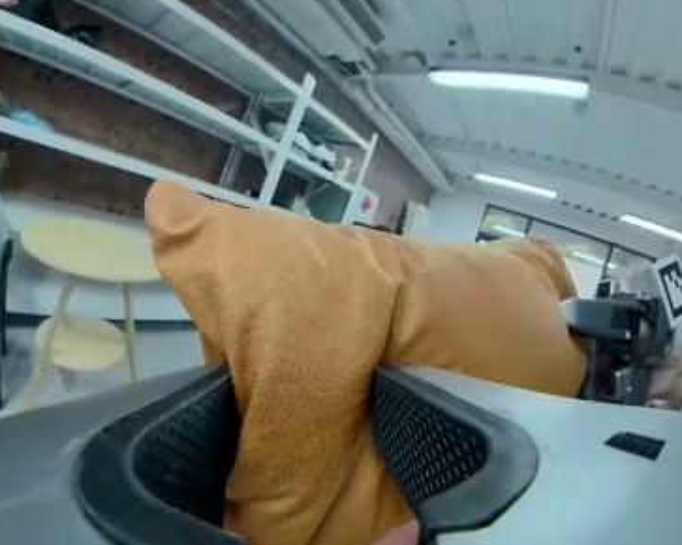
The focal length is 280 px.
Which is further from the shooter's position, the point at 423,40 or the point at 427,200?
the point at 427,200

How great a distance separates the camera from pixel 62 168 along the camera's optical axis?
1228 millimetres

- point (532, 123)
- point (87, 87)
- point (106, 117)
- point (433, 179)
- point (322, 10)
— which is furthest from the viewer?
point (433, 179)

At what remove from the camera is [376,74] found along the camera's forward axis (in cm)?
257.6

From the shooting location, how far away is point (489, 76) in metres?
1.74

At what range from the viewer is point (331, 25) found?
1.76 meters

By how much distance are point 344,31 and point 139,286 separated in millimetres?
2562

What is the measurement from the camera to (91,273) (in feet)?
2.12

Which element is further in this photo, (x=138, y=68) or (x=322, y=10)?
(x=322, y=10)

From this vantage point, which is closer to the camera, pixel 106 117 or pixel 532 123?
pixel 106 117

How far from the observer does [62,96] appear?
1030mm

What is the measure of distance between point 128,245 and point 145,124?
1.17 m

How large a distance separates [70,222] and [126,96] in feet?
3.62

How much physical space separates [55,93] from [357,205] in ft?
8.82

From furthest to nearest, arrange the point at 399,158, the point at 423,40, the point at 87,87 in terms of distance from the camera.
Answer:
the point at 399,158, the point at 423,40, the point at 87,87

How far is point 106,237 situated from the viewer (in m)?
0.93

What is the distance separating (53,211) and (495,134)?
4.67 m

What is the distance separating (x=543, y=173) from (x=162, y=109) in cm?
449.2

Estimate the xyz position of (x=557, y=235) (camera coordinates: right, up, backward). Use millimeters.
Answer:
(4301, 592, -5044)

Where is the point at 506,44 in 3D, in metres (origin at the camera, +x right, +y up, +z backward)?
(1.393, 1.745, -1.708)

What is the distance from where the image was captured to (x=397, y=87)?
3027 millimetres

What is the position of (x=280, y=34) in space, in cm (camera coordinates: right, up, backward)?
(-48.2, 208.4, -194.5)

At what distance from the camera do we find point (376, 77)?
8.735 ft
